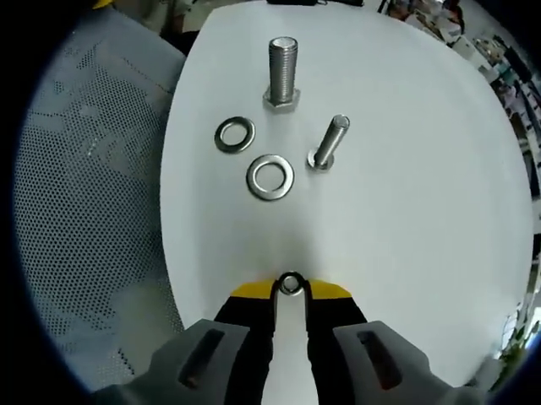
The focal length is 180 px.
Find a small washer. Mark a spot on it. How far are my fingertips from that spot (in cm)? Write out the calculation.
Where the fingertips would meet: at (296, 276), depth ≈ 12.8 cm
Small washer: at (275, 194), depth ≈ 13.6 cm
Forward = object depth − fingertip depth = 13.6 − 12.8 = 0.8 cm
Right of the fingertips ≈ -1.6 cm
Down from the fingertips ≈ -6.2 cm
Straight-line distance = √(forward² + right² + down²) = √(0.8² + (-1.6)² + (-6.2)²) = 6.5 cm
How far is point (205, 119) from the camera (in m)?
0.148
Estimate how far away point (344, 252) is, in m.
0.131
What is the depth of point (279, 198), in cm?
13.7
